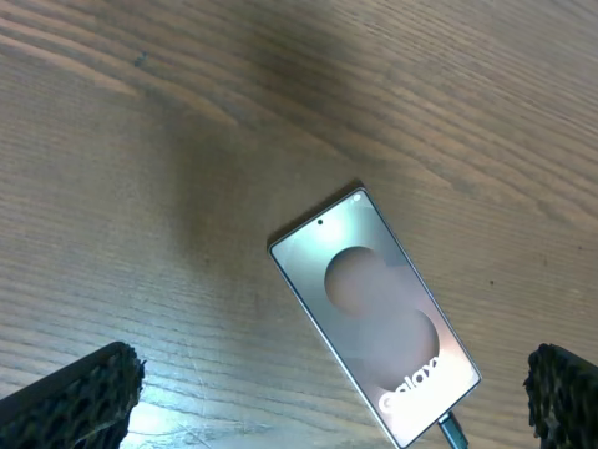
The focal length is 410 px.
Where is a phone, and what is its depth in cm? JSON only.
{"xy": [349, 272], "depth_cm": 26.5}
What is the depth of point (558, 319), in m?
0.321
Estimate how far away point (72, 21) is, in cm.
24.1
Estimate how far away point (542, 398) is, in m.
0.093
